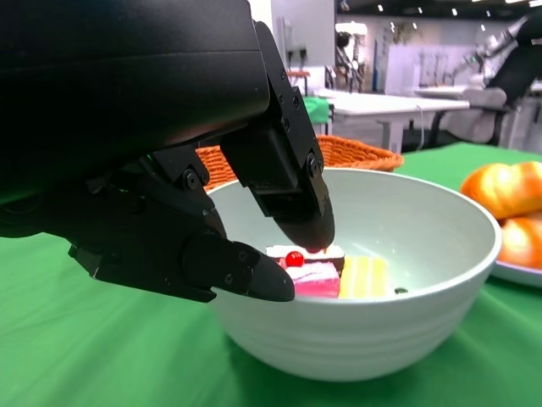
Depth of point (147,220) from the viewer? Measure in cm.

approximately 8.7 cm

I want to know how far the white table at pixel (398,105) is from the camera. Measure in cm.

approximately 130.6 cm

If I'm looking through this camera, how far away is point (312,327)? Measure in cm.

approximately 14.1 cm

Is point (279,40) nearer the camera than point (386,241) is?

nope

